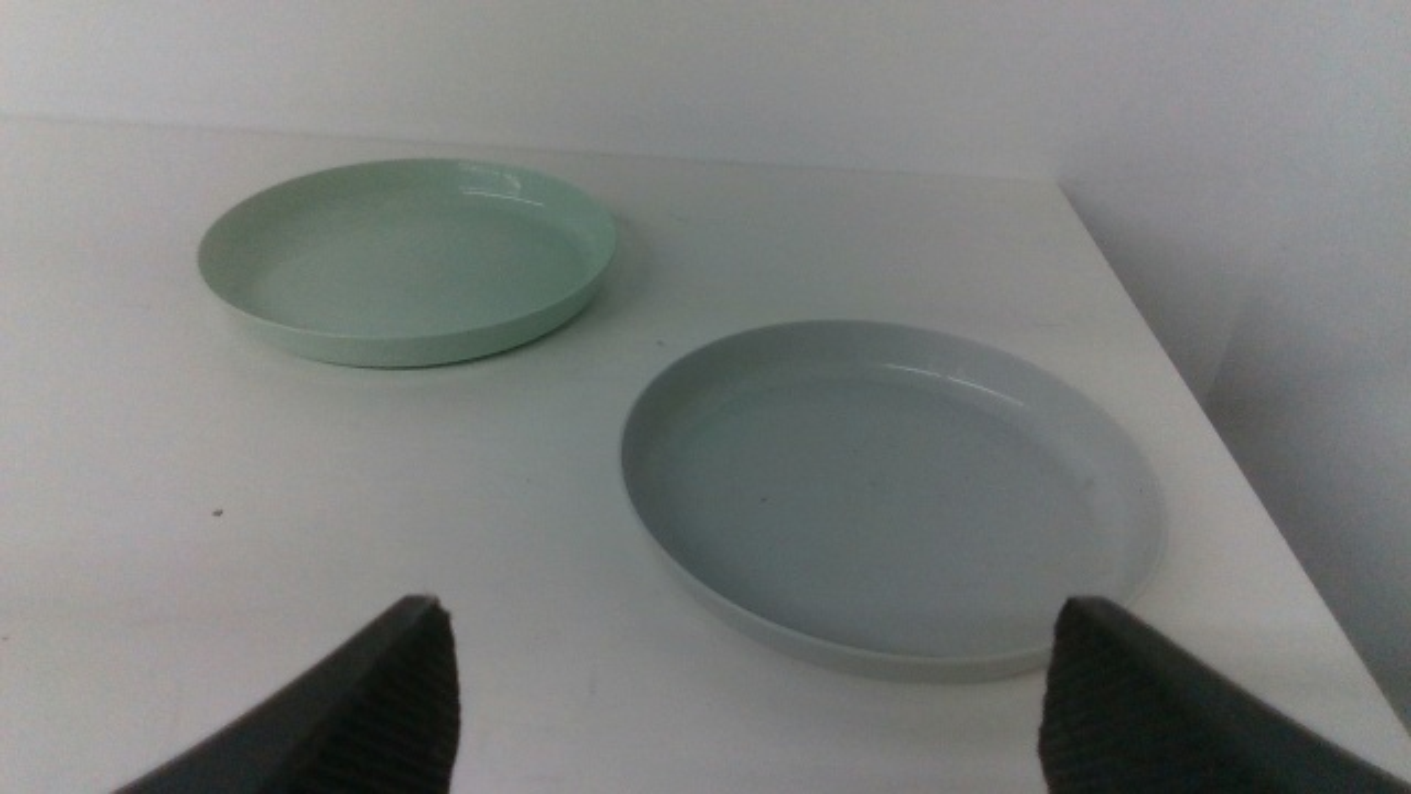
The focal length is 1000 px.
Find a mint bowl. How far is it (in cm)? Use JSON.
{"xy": [408, 254], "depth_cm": 50.8}
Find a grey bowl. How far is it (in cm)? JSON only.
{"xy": [882, 475], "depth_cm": 38.0}
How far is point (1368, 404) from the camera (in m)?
0.549
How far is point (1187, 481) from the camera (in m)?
0.390
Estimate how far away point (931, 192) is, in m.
0.614
